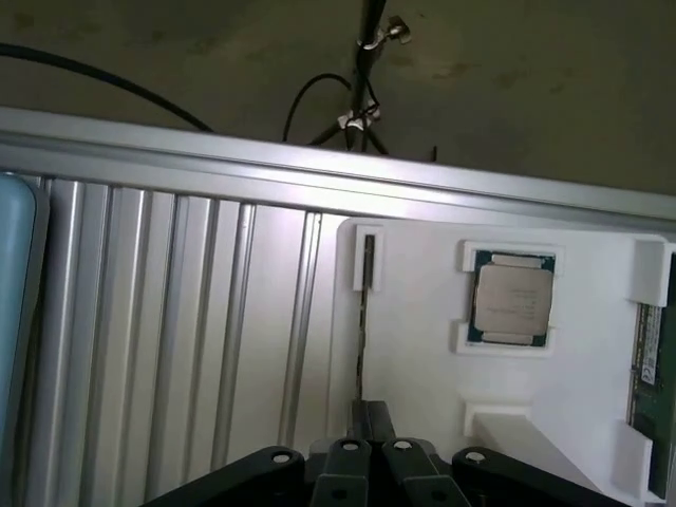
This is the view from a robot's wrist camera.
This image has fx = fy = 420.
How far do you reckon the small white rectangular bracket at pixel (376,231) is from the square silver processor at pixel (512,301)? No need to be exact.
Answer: I'd say 86 mm.
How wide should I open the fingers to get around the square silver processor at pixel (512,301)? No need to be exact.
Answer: Looks like 42 mm.
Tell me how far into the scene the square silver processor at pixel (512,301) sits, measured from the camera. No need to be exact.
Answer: 229 mm.
